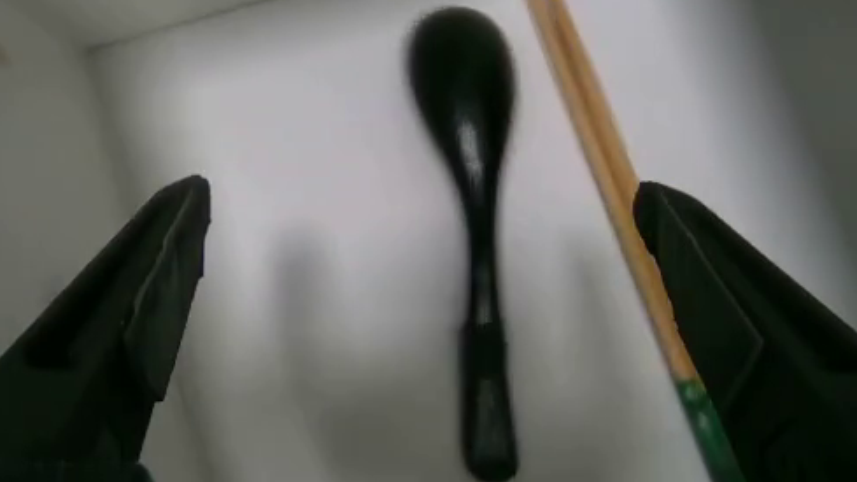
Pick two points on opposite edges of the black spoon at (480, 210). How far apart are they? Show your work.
True size ≈ 16.4 cm
Opposite edges: (452, 7), (517, 467)
Size in the image = √((517 - 452)² + (467 - 7)²) = 465 px
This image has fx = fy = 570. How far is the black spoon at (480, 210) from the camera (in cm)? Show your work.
Depth = focal length · true size / size in the image = 570 · 16.4 / 465 = 20.1 cm
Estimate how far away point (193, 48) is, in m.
0.213
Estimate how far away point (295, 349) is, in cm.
20.0
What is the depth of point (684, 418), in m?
0.203
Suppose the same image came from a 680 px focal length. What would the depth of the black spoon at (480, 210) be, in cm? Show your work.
Depth = focal length · true size / size in the image = 680 · 16.4 / 465 = 24.0 cm
